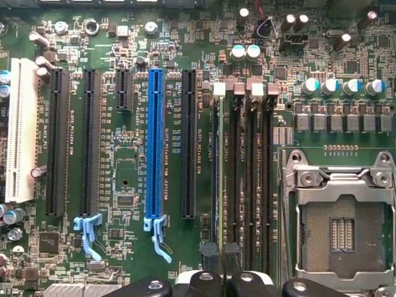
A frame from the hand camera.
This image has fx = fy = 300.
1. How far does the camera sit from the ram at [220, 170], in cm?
18.2 centimetres
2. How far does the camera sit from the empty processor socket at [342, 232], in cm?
18.6 centimetres
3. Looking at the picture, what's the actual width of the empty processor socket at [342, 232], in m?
0.048 metres
